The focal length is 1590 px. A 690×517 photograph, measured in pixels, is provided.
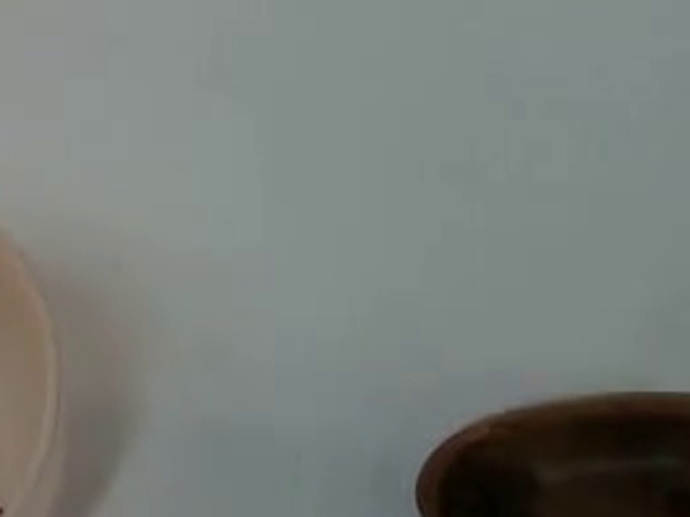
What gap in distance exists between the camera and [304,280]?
52.0 cm

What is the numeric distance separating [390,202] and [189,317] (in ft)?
0.252

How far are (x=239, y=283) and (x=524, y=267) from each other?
0.093m

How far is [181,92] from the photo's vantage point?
56.8cm

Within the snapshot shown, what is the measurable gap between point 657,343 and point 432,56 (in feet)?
0.452

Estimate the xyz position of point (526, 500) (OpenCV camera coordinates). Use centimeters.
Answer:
(5.3, 7.0, 45.8)

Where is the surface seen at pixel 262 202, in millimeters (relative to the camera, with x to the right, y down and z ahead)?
(-28, -19, 539)

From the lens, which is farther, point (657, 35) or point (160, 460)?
point (657, 35)

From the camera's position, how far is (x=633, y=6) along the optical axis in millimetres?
559

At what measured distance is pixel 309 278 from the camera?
0.521m

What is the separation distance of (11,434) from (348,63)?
0.174m

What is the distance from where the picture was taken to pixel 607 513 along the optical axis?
457 millimetres

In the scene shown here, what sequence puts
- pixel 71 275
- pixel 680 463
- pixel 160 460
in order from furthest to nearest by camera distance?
pixel 71 275
pixel 160 460
pixel 680 463

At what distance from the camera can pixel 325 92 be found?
559 millimetres

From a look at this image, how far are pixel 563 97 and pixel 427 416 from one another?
127 mm

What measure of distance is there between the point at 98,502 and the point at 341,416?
7.8 cm

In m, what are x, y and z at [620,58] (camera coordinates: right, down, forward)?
(0.095, -0.069, 0.548)

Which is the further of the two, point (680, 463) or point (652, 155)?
point (652, 155)

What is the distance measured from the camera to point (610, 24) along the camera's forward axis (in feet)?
1.825

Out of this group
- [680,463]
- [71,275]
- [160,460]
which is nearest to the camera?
[680,463]

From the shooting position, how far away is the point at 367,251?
0.523 metres

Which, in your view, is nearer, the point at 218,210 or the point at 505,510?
the point at 505,510

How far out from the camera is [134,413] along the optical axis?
50.4 cm
